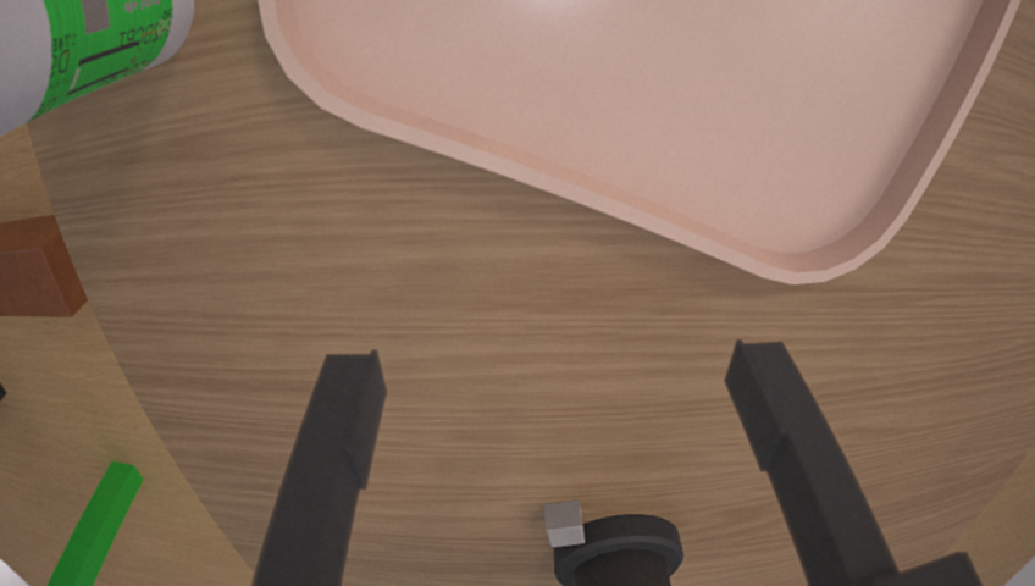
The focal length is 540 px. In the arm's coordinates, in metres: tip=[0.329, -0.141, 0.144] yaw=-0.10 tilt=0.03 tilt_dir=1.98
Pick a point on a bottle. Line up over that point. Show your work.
Bottle: at (79, 49)
Going straight down, the gripper lands at: (540, 185)
Offset right in the picture ≈ -0.129 m
Offset up in the picture ≈ 0.076 m
Picture right, in the arm's axes = (cos(yaw), sin(yaw)) = (cos(-0.10), sin(-0.10)) = (0.995, -0.100)
Picture up, in the arm's axes = (-sin(yaw), cos(yaw)) = (0.100, 0.995)
Move = offset right × picture right + offset up × picture up = -0.129 × (0.995, -0.100) + 0.076 × (0.100, 0.995) = (-0.121, 0.089) m
New position = tip + move = (0.329, -0.141) + (-0.121, 0.089) = (0.208, -0.052) m
Length of the move = √((-0.121)² + 0.089²) = 0.150 m
Lined up before the move (within 0.02 m)? 0.150 ≥ 0.02, so no
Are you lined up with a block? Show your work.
Block: at (564, 523)
Going straight down, the gripper lands at: (540, 185)
Offset right in the picture ≈ 0.017 m
Offset up in the picture ≈ -0.199 m
Picture right, in the arm's axes = (cos(yaw), sin(yaw)) = (cos(-0.10), sin(-0.10)) = (0.995, -0.100)
Picture up, in the arm's axes = (-sin(yaw), cos(yaw)) = (0.100, 0.995)
Move = offset right × picture right + offset up × picture up = 0.017 × (0.995, -0.100) + (-0.199) × (0.100, 0.995) = (-0.003, -0.200) m
New position = tip + move = (0.329, -0.141) + (-0.003, -0.200) = (0.326, -0.341) m
Length of the move = √((-0.003)² + (-0.200)²) = 0.200 m
Lined up (within 0.02 m)? 0.200 ≥ 0.02, so no
